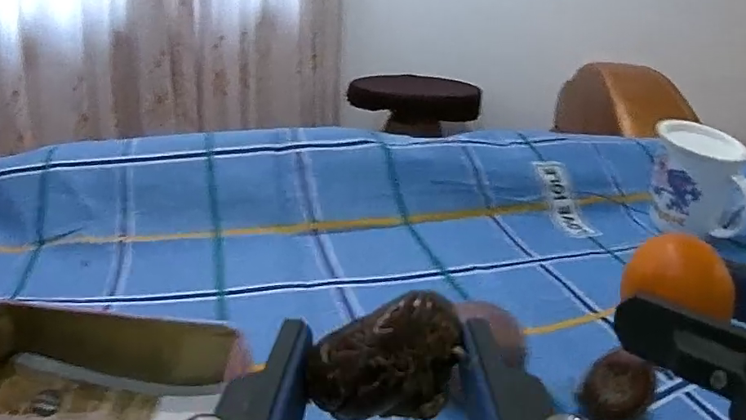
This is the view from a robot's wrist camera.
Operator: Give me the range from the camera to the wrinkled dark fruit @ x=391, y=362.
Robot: 9.8 cm from the camera.
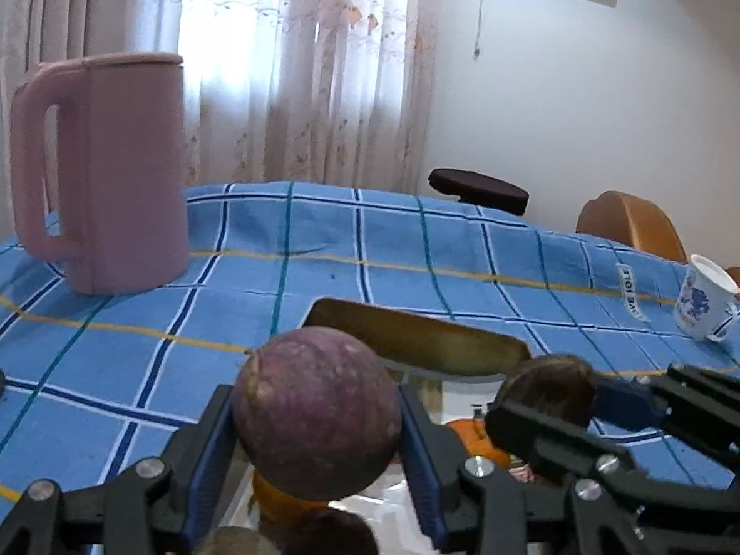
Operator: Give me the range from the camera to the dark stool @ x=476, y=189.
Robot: 190.4 cm from the camera.
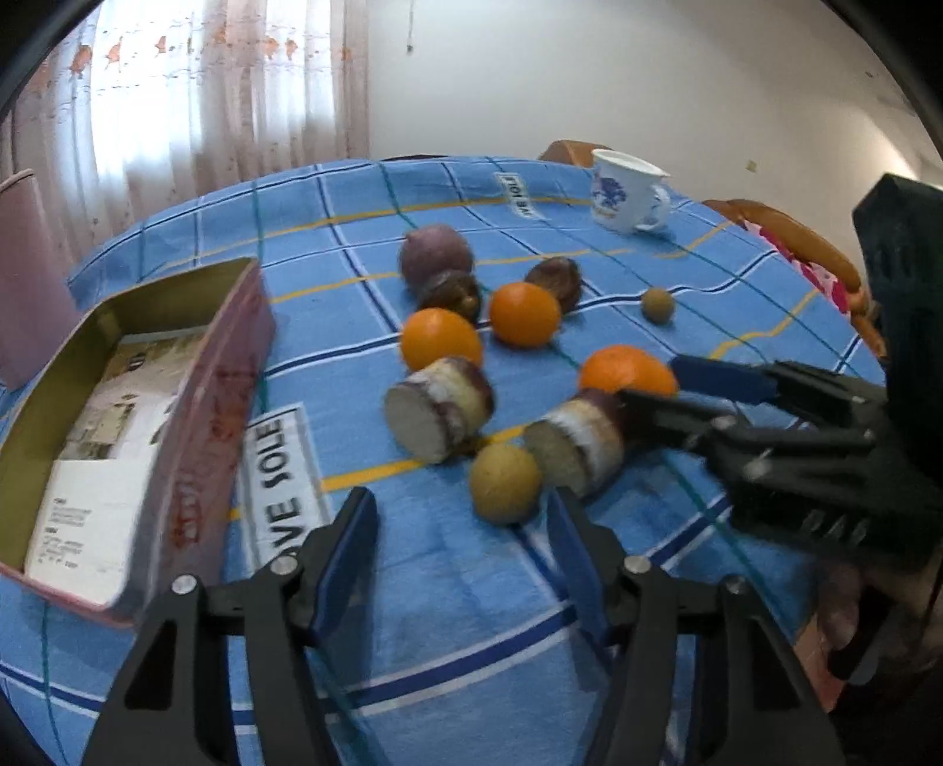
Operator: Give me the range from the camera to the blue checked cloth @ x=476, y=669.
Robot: 8.6 cm from the camera.
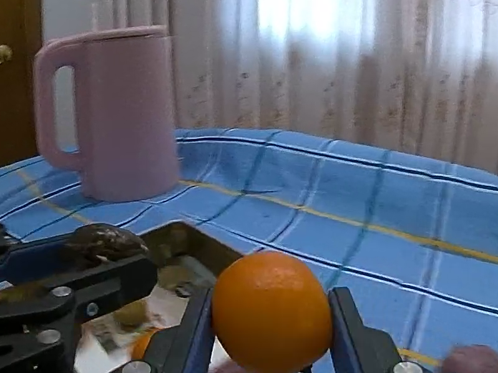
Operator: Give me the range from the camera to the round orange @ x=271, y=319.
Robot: 10.0 cm from the camera.
